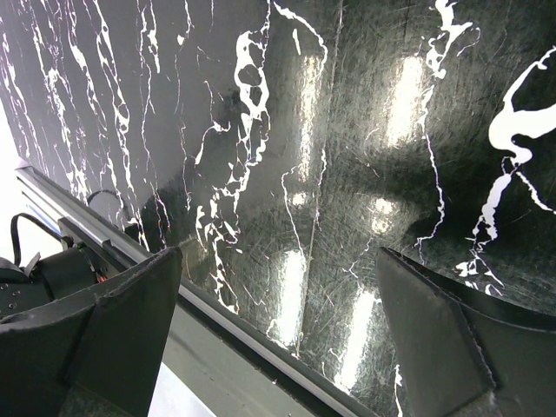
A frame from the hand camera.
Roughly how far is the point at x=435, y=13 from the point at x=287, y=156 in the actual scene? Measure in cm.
9.2cm
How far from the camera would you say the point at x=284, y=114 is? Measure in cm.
17.6cm
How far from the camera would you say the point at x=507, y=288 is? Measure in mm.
132mm
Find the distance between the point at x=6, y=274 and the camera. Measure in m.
0.356m
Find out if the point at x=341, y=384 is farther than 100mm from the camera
yep
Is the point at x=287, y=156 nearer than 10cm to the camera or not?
nope
